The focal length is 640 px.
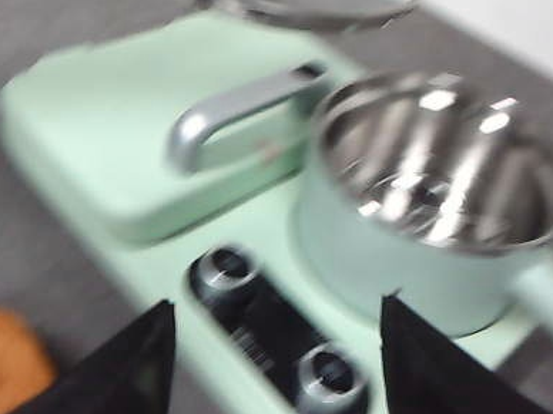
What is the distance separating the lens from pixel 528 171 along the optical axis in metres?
0.403

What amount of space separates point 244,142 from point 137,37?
15.4 cm

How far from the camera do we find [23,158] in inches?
17.59

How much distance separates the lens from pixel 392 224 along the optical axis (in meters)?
0.335

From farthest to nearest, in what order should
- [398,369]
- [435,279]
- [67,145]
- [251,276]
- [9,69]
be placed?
[9,69] → [67,145] → [251,276] → [435,279] → [398,369]

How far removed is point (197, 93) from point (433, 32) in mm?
412

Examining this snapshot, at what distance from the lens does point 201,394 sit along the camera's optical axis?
1.324ft

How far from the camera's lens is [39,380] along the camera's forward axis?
0.346 meters

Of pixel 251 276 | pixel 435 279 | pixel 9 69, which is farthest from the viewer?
pixel 9 69

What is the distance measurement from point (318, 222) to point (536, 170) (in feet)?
0.464

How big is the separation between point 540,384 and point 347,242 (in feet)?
0.635

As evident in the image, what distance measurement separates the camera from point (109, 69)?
47.3 cm

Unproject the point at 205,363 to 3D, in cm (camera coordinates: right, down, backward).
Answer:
(-3.9, 8.5, -35.8)

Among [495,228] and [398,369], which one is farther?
[495,228]

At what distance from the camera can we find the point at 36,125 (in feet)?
1.373

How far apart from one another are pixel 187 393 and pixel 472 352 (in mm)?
173

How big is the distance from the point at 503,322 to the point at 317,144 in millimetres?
165

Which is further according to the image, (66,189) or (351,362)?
(66,189)

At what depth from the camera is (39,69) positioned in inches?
18.12

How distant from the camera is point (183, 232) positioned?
1.363 ft

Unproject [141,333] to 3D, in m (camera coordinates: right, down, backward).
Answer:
(-0.022, 0.021, -0.106)

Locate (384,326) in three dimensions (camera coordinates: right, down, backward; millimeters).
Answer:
(20, 22, -120)

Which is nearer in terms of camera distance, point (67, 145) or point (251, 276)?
point (251, 276)
